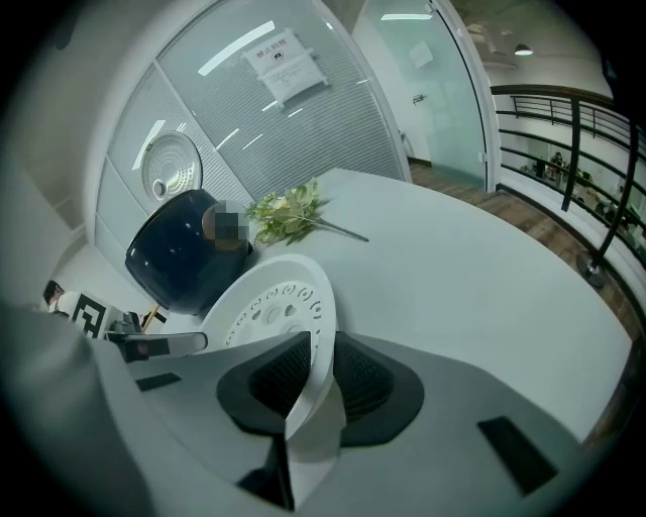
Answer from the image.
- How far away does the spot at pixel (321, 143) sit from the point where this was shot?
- I'd estimate 33.0 in.
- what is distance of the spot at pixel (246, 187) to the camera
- Its depth is about 38.6 in.
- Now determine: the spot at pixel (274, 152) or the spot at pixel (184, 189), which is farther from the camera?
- The spot at pixel (274, 152) is farther.
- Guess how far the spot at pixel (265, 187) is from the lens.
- The spot at pixel (265, 187) sits about 39.1 in away.
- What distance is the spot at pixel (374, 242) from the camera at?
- 7.6 in from the camera.
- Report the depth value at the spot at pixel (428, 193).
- Looks like 8.0 in.
